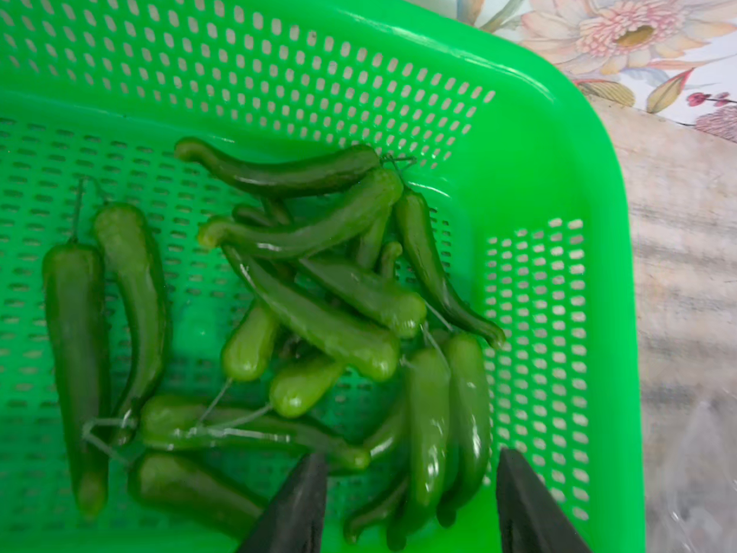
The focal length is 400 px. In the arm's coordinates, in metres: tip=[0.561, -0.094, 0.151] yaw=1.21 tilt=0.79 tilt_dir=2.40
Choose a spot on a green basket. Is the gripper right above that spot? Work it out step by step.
Green basket: at (608, 272)
Where the gripper would land: (329, 410)
Gap right in the picture ~ 0.108 m
Gap up in the picture ~ 0.060 m
Picture right, in the arm's axes = (cos(yaw), sin(yaw)) = (cos(1.21), sin(1.21)) = (0.353, 0.936)
Picture up, in the arm's axes = (-sin(yaw), cos(yaw)) = (-0.936, 0.353)
Move = gap right * picture right + gap up * picture up = 0.108 * (0.353, 0.936) + 0.060 * (-0.936, 0.353) = (-0.018, 0.122) m
Goal = tip + move = (0.561, -0.094) + (-0.018, 0.122) = (0.543, 0.028) m
Distance to move = sqrt((-0.018)**2 + 0.122**2) = 0.123 m
Lined up (within 0.02 m)? 0.123 >= 0.02, so no
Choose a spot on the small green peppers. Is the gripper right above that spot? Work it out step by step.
Small green peppers: at (320, 327)
Where the gripper would land: (329, 410)
Gap right in the picture ~ -0.013 m
Gap up in the picture ~ 0.038 m
Picture right, in the arm's axes = (cos(yaw), sin(yaw)) = (cos(1.21), sin(1.21)) = (0.353, 0.936)
Picture up, in the arm's axes = (-sin(yaw), cos(yaw)) = (-0.936, 0.353)
Move = gap right * picture right + gap up * picture up = -0.013 * (0.353, 0.936) + 0.038 * (-0.936, 0.353) = (-0.040, 0.001) m
Goal = tip + move = (0.561, -0.094) + (-0.040, 0.001) = (0.521, -0.093) m
Distance to move = sqrt((-0.040)**2 + 0.001**2) = 0.040 m
Lined up (within 0.02 m)? 0.040 >= 0.02, so no
